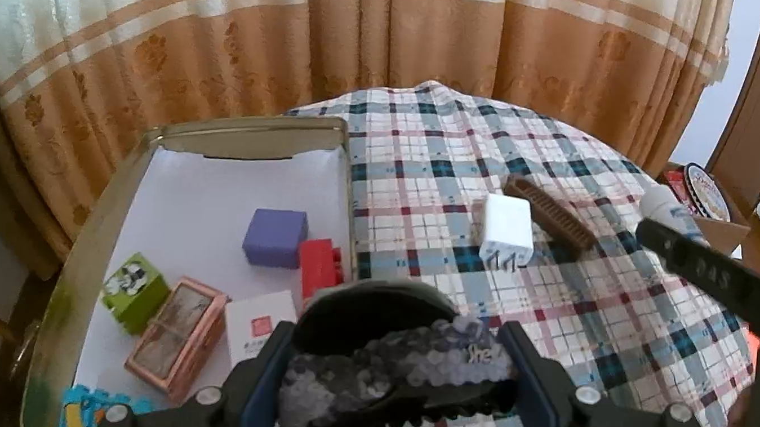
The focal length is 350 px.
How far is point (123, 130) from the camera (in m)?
0.55
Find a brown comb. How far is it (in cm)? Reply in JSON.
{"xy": [551, 219], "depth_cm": 26.5}
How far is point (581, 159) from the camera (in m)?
0.34
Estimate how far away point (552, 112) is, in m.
0.68
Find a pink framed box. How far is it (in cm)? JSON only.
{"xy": [177, 340], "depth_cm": 15.9}
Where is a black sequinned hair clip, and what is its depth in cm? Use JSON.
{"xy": [390, 365], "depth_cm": 8.8}
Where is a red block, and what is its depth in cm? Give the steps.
Position in the image: (320, 265)
Opposite edges: (301, 272), (342, 269)
Apparent size = sqrt((342 - 301)**2 + (272 - 269)**2) = 41 px
Physical size ~ 2.4 cm
Depth = focal length * physical size / apparent size = 350 * 2.4 / 41 = 20.5 cm
